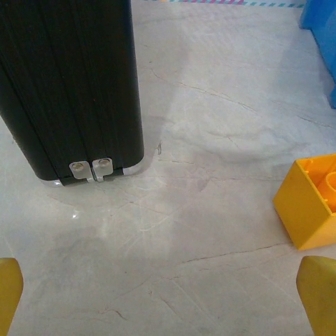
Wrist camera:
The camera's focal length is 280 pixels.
Between the surface at column 255, row 112 and the upturned orange brick at column 328, row 199, which is nearer the lens?
Answer:
the upturned orange brick at column 328, row 199
As seen in the photo, which lies farther from the camera: the black post at column 63, row 84 or the surface at column 231, row 255?
Answer:
the surface at column 231, row 255
How far off is the surface at column 245, row 150 from whoever took this picture (cm)? No need to be exact. Say it as you would aloud.
Answer:
twenty centimetres
